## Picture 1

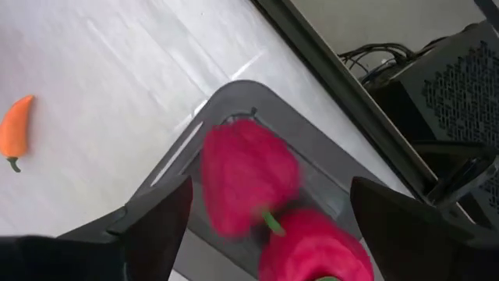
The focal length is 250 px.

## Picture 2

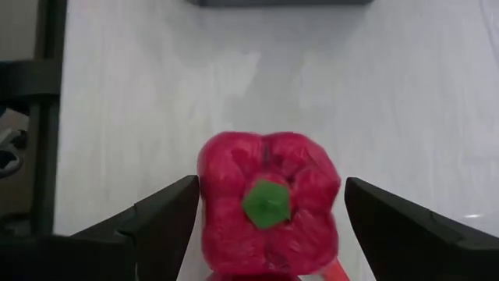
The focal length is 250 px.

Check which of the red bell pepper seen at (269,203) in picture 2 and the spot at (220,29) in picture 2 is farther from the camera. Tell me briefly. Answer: That's the spot at (220,29) in picture 2.
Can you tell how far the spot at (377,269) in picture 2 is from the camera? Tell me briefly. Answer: Roughly 8.5 cm.
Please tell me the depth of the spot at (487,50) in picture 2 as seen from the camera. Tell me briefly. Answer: Roughly 22.9 cm.
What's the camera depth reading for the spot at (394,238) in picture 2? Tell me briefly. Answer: Roughly 7.7 cm.
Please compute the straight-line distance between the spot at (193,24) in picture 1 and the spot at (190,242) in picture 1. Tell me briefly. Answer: That's roughly 20.6 cm.
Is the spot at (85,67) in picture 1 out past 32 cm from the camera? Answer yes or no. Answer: no
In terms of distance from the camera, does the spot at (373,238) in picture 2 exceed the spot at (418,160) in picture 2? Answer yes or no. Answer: no
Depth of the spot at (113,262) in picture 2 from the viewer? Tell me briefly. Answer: Roughly 4.9 cm from the viewpoint.
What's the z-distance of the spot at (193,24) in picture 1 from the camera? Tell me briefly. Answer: 23.5 cm or so.
